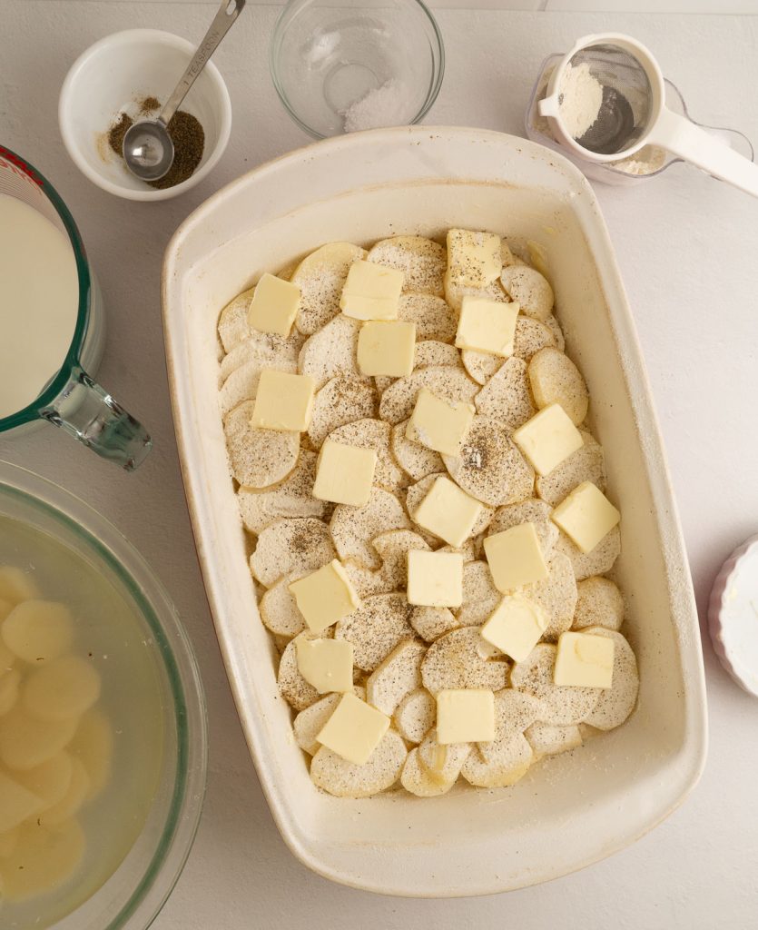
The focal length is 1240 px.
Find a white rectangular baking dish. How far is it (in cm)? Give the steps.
Location: (637, 478)
Endpoints: (364, 138), (531, 880)
Apparent size = sqrt((531 - 364)^2 + (880 - 138)^2) = 761 px
Actual size ≈ 35.5 cm
Depth = focal length * actual size / apparent size = 1240 * 35.5 / 761 = 57.8 cm
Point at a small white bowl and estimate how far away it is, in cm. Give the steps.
Location: (121, 92)
Endpoints: (60, 125), (223, 81)
Apparent size = sqrt((223 - 60)^2 + (125 - 81)^2) = 169 px
Actual size ≈ 8.4 cm
Depth = focal length * actual size / apparent size = 1240 * 8.4 / 169 = 61.6 cm
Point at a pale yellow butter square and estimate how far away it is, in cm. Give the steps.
Location: (325, 596)
Endpoints: (304, 619), (346, 572)
Apparent size = sqrt((346 - 304)^2 + (619 - 572)^2) = 63 px
Actual size ≈ 3.0 cm
Depth = focal length * actual size / apparent size = 1240 * 3.0 / 63 = 59.0 cm
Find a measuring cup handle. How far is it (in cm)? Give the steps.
Location: (99, 421)
Endpoints: (61, 391), (144, 458)
Apparent size = sqrt((144 - 61)^2 + (458 - 391)^2) = 107 px
Actual size ≈ 4.8 cm
Depth = focal length * actual size / apparent size = 1240 * 4.8 / 107 = 55.6 cm
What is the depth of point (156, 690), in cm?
56.8
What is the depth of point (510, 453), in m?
0.592
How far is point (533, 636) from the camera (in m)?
0.588
